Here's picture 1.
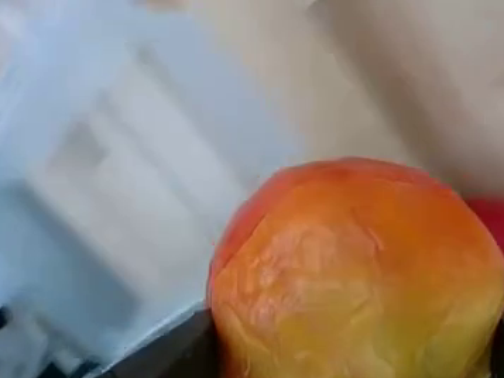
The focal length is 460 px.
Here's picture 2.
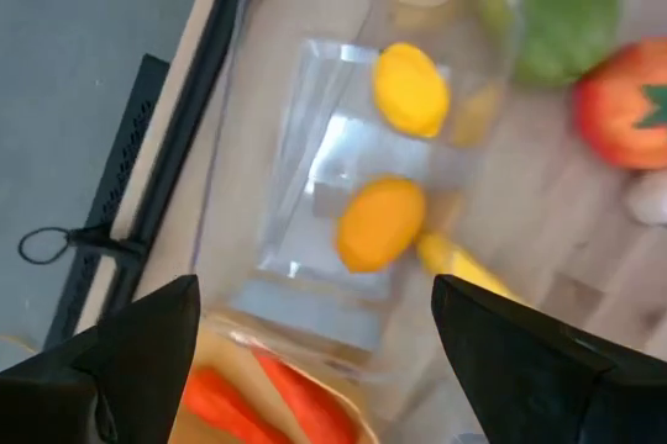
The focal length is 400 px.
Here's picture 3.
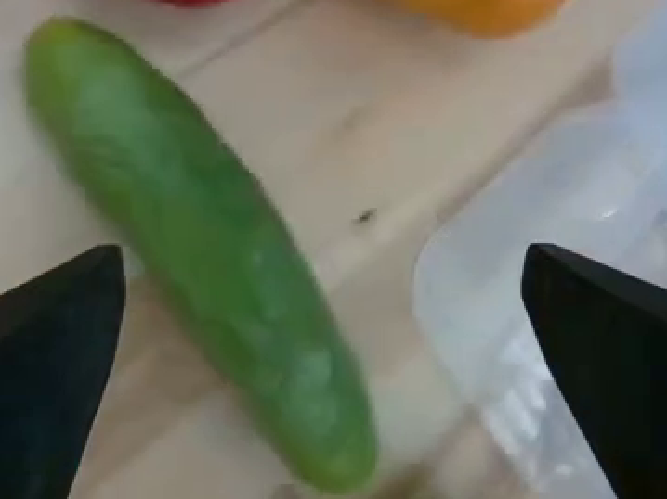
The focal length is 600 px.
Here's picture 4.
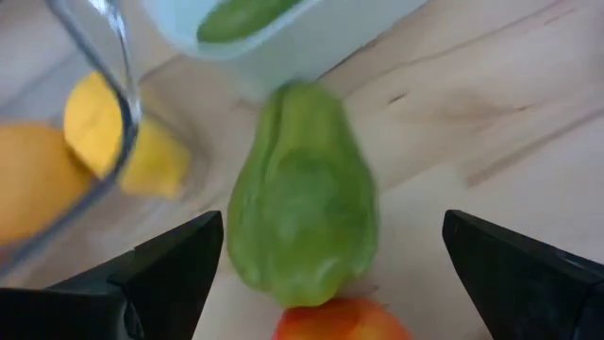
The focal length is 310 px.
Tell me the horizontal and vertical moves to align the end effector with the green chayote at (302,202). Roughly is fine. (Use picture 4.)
1 cm to the left, 0 cm up

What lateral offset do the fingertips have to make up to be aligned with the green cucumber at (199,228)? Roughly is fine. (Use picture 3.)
3 cm to the left

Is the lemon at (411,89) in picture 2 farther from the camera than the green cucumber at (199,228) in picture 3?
yes

